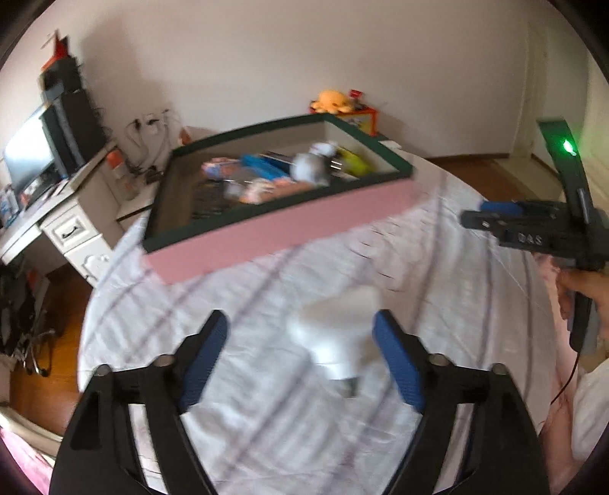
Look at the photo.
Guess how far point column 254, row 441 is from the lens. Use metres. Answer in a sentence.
The z-distance from the camera to point column 254, row 441 is 0.111 m.
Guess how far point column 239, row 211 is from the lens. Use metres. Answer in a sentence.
The z-distance from the camera to point column 239, row 211 is 0.183 m.
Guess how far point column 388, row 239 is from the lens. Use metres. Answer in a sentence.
The z-distance from the camera to point column 388, row 239 is 0.217 m.
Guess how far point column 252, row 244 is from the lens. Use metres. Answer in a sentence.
The z-distance from the camera to point column 252, row 244 is 0.207 m.
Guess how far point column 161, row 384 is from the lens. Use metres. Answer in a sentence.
The z-distance from the camera to point column 161, row 384 is 0.057 m.
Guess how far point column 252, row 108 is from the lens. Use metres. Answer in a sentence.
The z-distance from the camera to point column 252, row 108 is 1.052 m.
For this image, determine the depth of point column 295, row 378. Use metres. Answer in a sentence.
The camera's distance to point column 295, row 378 comes out to 0.141 m.
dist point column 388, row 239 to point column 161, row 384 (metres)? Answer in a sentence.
Between point column 388, row 239 and point column 161, row 384, the distance is 0.215 m.
